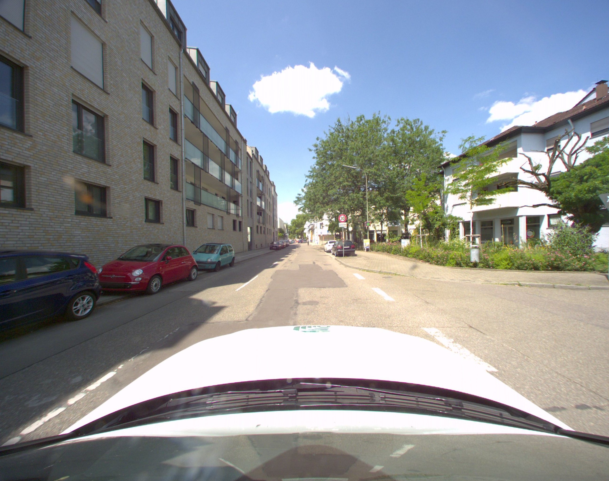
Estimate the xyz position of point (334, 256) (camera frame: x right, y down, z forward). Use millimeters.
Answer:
(2287, 1544, 20258)

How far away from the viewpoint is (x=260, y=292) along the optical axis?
6.80 m

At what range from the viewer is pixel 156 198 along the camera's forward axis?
12.2 metres

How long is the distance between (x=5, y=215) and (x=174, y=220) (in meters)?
7.70

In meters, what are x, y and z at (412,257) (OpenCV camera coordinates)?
(6.75, 1.17, 14.87)

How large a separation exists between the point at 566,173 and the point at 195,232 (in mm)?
21566

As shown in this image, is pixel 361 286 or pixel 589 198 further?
pixel 589 198

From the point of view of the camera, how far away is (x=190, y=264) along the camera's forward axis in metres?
9.18

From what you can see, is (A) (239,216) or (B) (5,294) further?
(A) (239,216)

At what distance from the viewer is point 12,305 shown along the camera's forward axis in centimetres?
368

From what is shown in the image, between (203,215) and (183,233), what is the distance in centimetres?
315

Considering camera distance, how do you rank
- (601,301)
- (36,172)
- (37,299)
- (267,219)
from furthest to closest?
(267,219), (36,172), (601,301), (37,299)

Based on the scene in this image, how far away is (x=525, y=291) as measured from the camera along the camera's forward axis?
20.9 feet

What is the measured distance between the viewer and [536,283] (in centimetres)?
694

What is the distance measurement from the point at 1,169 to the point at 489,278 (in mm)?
17031

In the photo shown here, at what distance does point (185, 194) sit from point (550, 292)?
1773 centimetres

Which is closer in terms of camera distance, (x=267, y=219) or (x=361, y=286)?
(x=361, y=286)

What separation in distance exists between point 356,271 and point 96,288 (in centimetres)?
901

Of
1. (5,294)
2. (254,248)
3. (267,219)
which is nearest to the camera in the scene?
(5,294)

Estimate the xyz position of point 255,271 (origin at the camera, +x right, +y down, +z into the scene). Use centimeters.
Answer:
(-272, 162, 1160)

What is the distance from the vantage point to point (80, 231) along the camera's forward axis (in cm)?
807

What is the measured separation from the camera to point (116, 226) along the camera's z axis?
958cm

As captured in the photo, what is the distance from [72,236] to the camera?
7.77 meters
